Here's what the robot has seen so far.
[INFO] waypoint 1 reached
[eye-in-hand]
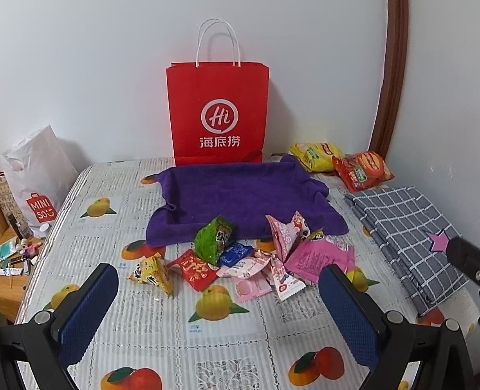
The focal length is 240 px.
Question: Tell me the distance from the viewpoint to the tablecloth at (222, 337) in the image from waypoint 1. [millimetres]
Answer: About 284 mm.

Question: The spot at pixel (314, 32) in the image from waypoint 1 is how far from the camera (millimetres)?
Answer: About 543 mm.

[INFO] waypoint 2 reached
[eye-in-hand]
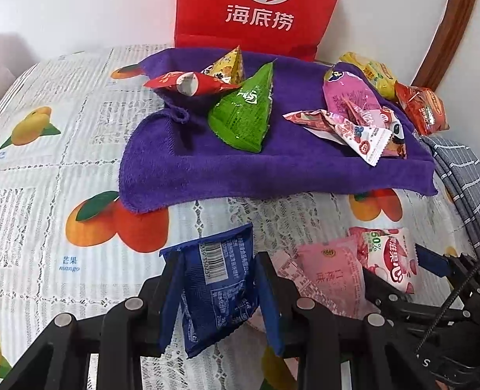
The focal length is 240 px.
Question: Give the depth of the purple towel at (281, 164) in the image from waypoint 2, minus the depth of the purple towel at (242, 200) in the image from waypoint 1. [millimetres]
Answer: -349 mm.

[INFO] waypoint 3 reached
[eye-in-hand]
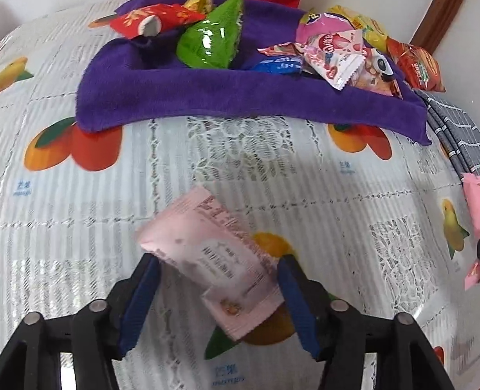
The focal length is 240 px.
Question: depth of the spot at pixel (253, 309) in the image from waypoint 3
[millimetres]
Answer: About 110 mm.

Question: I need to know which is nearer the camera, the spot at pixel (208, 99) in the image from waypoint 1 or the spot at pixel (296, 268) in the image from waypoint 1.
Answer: The spot at pixel (296, 268) in the image from waypoint 1.

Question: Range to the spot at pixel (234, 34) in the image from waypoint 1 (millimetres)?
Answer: About 519 mm.

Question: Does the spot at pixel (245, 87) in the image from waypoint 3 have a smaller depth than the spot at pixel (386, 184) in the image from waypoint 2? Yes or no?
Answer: Yes.

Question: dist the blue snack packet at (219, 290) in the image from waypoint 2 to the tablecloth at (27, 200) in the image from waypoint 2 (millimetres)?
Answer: About 181 mm.

